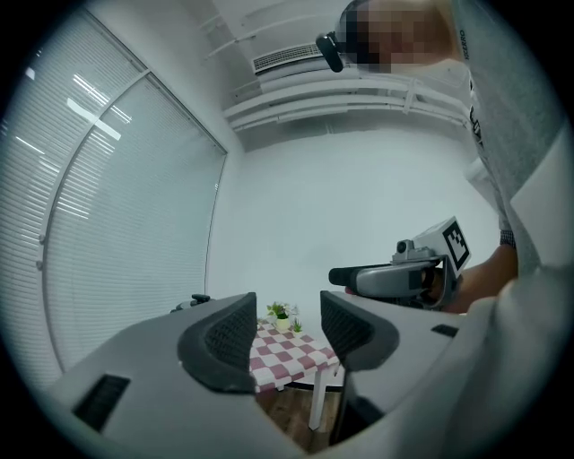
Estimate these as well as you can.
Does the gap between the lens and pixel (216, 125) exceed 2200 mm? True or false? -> false
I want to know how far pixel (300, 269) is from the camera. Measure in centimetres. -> 105.5 cm
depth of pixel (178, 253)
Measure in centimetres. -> 77.3 cm
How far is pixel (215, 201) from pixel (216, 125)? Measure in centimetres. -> 81.7 cm
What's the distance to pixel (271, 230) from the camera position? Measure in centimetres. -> 121.3 cm
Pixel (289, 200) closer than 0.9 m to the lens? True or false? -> false
